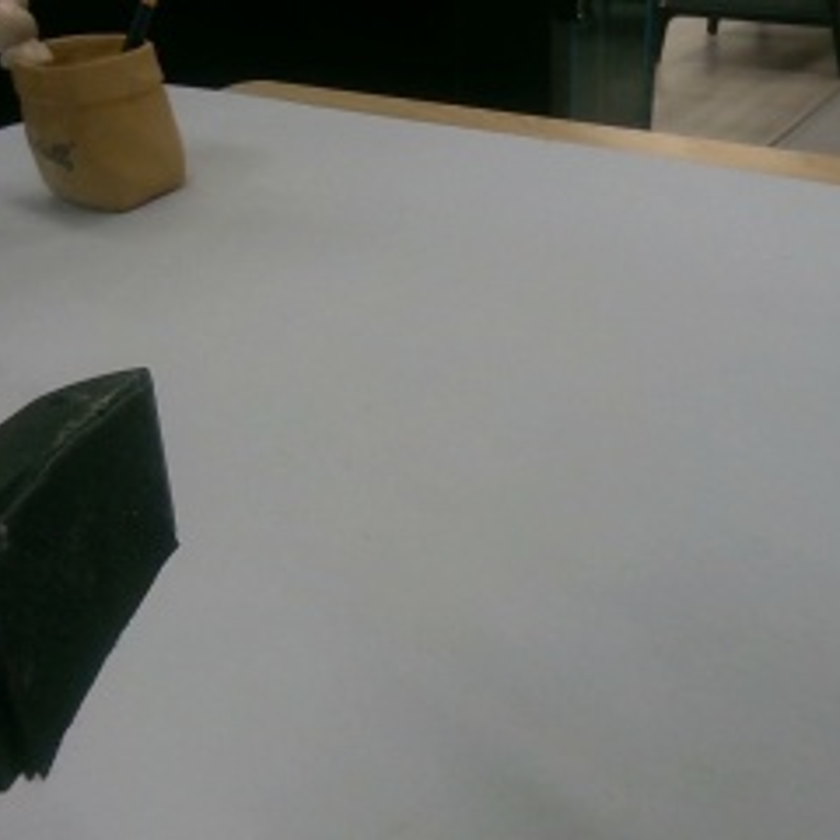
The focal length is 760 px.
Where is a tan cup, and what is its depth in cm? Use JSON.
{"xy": [96, 103], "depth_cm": 38.7}
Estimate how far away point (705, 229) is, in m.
0.351
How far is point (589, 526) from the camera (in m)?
0.209
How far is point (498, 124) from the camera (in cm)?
55.9
